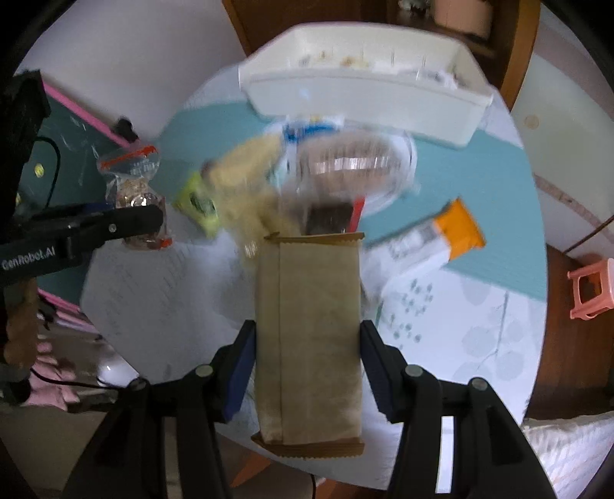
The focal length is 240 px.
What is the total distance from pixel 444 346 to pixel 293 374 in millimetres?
137

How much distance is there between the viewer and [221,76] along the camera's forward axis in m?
0.40

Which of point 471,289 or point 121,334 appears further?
point 121,334

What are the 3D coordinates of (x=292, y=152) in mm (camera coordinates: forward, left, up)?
(258, 18, 134)

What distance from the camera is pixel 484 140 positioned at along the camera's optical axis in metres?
0.22

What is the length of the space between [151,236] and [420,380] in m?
0.17

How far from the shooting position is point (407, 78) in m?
0.16

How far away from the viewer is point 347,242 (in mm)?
125

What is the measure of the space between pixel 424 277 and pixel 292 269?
0.13 metres

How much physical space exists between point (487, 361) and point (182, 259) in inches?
13.05

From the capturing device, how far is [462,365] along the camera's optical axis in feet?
0.51

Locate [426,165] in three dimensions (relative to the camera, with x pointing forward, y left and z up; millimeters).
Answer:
(221, -133, 111)

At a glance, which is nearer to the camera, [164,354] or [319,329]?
[319,329]

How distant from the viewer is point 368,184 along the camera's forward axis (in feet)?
0.59

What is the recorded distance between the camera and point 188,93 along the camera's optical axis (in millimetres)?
827

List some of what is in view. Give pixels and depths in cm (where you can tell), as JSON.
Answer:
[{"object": "tan paper-look packet", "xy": [309, 338], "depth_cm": 11.0}, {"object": "worktop", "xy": [441, 307], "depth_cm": 17.6}, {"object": "orange-ended packet", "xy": [457, 230], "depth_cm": 17.4}, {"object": "clear lidded tub", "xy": [357, 165]}]

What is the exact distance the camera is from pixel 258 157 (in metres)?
0.22

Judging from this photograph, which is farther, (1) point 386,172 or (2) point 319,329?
(1) point 386,172
